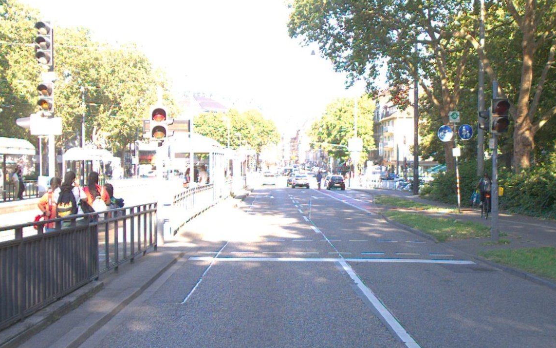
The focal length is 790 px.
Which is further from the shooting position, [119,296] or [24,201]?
[24,201]

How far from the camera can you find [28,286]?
780 centimetres

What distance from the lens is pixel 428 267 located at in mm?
14231

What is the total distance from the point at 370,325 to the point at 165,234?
1265cm

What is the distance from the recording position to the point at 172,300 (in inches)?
402

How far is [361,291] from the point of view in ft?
36.8

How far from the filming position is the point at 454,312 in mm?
9309

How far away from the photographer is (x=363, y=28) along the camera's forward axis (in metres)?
39.5

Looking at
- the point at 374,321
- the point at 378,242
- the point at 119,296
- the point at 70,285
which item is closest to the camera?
the point at 374,321

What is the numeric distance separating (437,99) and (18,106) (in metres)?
38.8

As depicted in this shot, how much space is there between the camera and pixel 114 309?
358 inches

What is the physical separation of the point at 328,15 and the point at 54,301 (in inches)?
1237

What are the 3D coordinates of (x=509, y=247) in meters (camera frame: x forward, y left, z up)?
(16.93, -5.03, -1.52)

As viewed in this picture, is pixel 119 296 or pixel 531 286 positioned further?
pixel 531 286

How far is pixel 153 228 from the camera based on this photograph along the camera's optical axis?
15.9m

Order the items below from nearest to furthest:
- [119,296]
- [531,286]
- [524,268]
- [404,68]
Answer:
[119,296]
[531,286]
[524,268]
[404,68]

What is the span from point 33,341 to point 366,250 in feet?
35.3

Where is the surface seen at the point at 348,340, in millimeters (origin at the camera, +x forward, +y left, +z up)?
(7782, -696, -1573)

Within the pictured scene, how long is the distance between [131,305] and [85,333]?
209 centimetres

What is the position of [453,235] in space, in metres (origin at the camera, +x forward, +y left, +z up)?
(20.20, -4.53, -1.51)

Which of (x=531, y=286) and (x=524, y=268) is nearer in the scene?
(x=531, y=286)

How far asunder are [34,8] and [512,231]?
61.2 metres

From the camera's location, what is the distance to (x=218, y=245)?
729 inches
